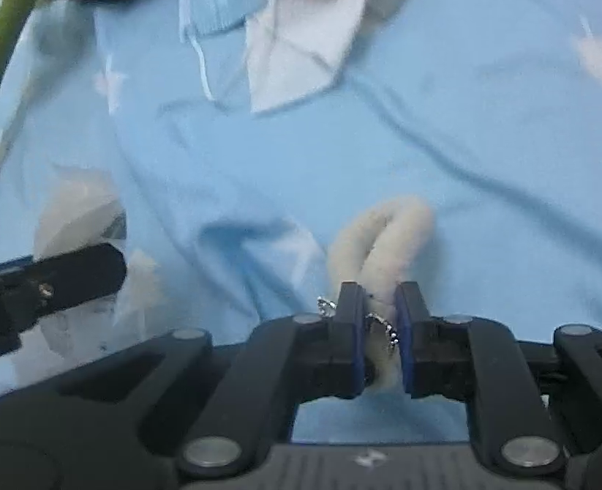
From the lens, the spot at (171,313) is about 25.0 centimeters away.
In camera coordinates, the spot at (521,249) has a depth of 20.1 centimeters.
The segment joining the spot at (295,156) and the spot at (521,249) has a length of 11.7 centimeters.
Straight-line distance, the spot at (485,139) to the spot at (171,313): 16.3 centimeters.
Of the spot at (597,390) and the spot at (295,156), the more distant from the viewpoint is the spot at (295,156).
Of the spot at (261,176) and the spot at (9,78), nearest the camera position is the spot at (261,176).
